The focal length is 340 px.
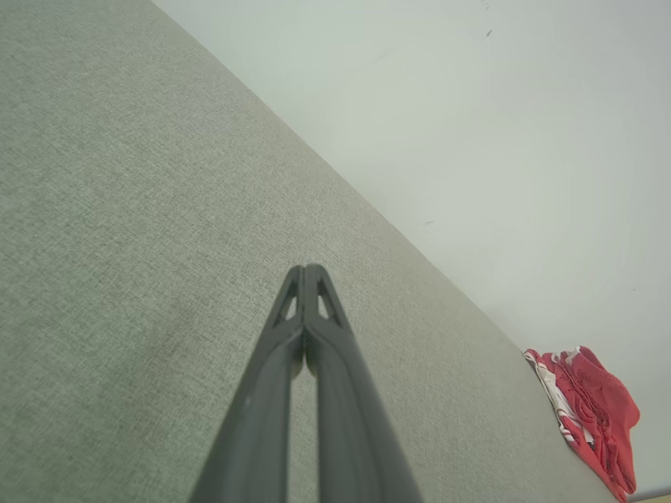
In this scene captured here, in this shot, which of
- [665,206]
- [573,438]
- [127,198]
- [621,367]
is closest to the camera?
[127,198]

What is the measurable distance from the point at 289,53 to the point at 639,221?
68.6cm

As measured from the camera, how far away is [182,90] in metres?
0.28

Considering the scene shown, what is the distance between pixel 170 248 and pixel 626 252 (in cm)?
82.3

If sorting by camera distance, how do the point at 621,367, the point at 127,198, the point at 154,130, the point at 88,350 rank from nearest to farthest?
the point at 88,350 < the point at 127,198 < the point at 154,130 < the point at 621,367

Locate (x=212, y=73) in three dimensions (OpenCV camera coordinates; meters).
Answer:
(-0.131, -0.191, 0.354)

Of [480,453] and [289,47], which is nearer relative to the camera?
[480,453]

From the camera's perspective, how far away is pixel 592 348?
0.82 metres

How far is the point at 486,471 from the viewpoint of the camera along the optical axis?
279 mm

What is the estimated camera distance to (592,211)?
0.65 meters

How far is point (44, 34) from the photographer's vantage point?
0.20 m

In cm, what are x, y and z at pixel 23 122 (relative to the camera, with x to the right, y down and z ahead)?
(-16.2, -6.8, 15.7)

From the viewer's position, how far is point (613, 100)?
0.55m

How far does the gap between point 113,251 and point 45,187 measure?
4.5 centimetres

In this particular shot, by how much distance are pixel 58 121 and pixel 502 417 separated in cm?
44.8

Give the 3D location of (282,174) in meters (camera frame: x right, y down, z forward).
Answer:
(-0.050, -0.072, 0.315)

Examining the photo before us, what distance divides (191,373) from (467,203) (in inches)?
24.05

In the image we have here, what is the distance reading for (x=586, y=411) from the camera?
1.704ft

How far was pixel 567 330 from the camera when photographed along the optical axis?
796 mm

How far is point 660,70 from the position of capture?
528mm

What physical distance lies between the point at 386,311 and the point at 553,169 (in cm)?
49.5

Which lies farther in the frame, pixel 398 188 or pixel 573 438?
pixel 398 188

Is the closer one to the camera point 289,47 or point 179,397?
point 179,397
